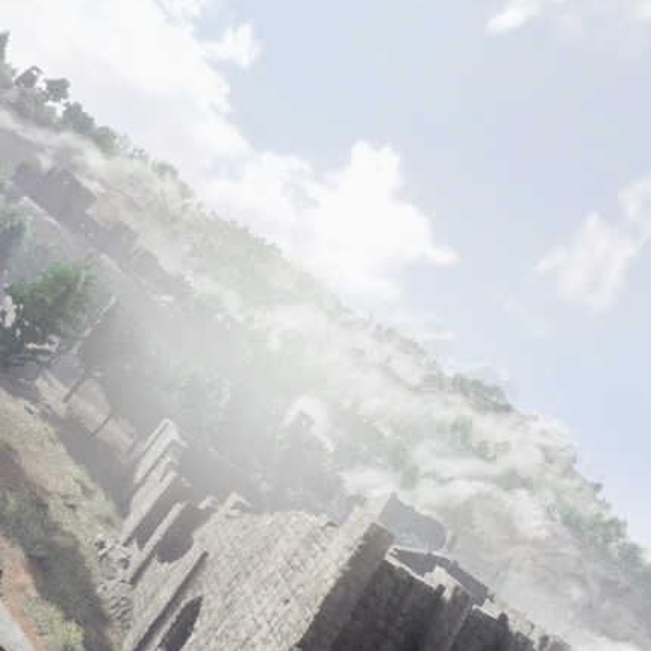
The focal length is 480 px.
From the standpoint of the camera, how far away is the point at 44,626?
22.1 meters

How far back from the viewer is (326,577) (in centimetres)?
1828

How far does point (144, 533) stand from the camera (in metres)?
34.1

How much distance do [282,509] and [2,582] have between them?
48245 mm

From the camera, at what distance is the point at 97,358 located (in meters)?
49.9

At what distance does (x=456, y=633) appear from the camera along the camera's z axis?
66.7 feet

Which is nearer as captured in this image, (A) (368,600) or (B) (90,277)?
(A) (368,600)

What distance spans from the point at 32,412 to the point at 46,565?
17.2 metres

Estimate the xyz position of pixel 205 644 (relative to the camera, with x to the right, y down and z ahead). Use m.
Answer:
(-5.12, 13.28, 21.62)

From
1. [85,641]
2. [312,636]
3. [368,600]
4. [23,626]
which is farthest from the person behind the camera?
[85,641]

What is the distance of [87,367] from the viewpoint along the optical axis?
5242cm

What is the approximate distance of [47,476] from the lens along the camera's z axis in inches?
1290

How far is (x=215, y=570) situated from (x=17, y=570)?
30.2 ft

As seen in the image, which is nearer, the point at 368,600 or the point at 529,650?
the point at 368,600

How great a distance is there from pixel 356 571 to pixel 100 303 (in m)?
40.7

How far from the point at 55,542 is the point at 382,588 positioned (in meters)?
19.1

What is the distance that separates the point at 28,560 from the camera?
973 inches

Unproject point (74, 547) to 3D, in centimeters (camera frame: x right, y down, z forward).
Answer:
(-1456, 1269, 2902)

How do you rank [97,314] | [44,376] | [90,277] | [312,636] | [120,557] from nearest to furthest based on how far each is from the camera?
[312,636], [120,557], [90,277], [97,314], [44,376]

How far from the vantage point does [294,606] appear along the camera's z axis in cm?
1865

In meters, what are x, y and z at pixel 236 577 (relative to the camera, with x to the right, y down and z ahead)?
(-4.03, 11.21, 22.85)

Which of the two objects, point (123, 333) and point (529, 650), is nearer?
point (529, 650)

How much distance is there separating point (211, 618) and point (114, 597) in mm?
8525
